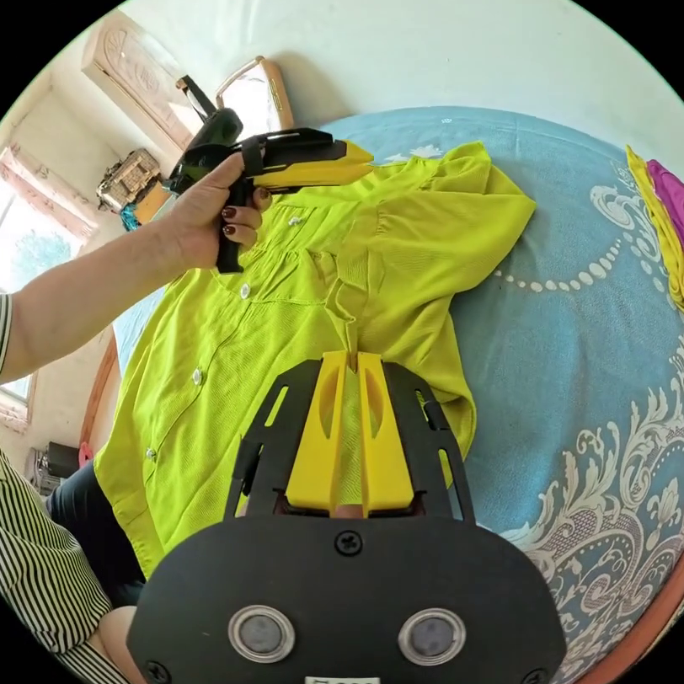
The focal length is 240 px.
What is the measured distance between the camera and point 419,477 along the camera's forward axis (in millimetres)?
60

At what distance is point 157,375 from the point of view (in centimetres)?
27.7

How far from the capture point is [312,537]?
0.042 meters

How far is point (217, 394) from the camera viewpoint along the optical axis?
219 millimetres

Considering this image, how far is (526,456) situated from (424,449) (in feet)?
0.303

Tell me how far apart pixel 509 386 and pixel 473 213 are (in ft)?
0.496

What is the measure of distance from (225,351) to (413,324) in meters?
0.197

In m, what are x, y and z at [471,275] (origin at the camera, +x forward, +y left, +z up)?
(0.154, -0.094, 0.050)

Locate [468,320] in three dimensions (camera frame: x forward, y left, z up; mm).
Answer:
(154, -90, 17)

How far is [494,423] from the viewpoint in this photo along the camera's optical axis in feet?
0.390

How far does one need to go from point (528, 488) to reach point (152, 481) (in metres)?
0.359

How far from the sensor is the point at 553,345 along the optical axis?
119mm

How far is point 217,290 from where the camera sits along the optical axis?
310 mm

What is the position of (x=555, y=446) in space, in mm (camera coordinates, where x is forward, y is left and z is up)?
(94, -126, -59)

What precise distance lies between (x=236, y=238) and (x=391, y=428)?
0.616 feet

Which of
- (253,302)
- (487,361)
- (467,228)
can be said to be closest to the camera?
(487,361)

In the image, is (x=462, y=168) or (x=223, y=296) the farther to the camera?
(x=223, y=296)

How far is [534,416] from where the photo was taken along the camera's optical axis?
109 mm

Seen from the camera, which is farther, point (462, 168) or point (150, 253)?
point (462, 168)

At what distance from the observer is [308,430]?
0.250ft

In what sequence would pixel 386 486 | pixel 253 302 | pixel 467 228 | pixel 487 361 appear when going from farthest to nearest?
pixel 253 302, pixel 467 228, pixel 487 361, pixel 386 486

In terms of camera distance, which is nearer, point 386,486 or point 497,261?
point 386,486

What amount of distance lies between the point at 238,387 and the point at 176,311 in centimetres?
21.8
